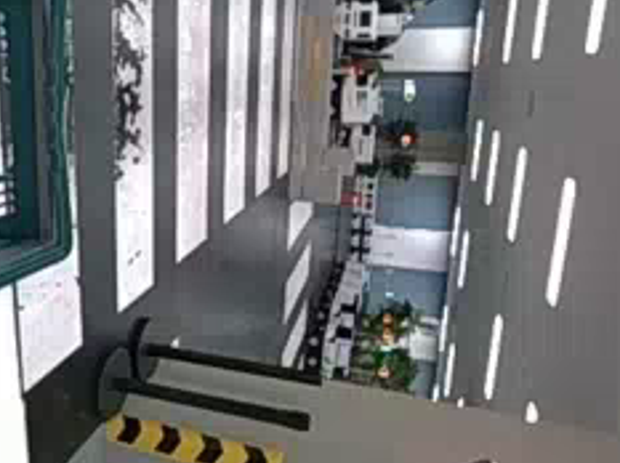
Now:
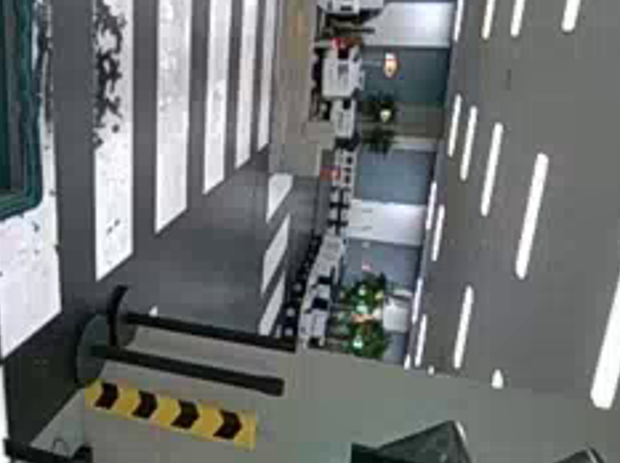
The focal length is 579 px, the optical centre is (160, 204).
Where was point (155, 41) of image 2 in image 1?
[175, 74]
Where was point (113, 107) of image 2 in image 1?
[133, 139]
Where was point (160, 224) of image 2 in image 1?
[181, 255]
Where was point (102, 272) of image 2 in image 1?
[123, 304]
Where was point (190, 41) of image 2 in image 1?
[209, 72]
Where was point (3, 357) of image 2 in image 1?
[26, 391]
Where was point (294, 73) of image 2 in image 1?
[312, 100]
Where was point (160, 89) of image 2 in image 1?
[180, 120]
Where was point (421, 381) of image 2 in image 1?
[451, 416]
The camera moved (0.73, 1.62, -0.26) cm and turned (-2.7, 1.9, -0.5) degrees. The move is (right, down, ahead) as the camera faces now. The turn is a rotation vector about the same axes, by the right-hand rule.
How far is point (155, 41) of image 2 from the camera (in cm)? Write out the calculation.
Match in image 1: (175, 74)
Lens distortion: small
Corrected for the turn = (175, 74) rotated by (2.7, -1.9, 0.5) degrees = (157, 45)
Disparity in y = 45 - 41 = 4 px, too small to triangulate
Estimated depth ~ 298.8 cm
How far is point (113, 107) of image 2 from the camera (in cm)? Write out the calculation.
Match in image 1: (133, 139)
Lens distortion: small
Corrected for the turn = (133, 139) rotated by (2.7, -1.9, 0.5) degrees = (114, 111)
Disparity in y = 111 - 107 = 4 px, too small to triangulate
Estimated depth ~ 260.7 cm
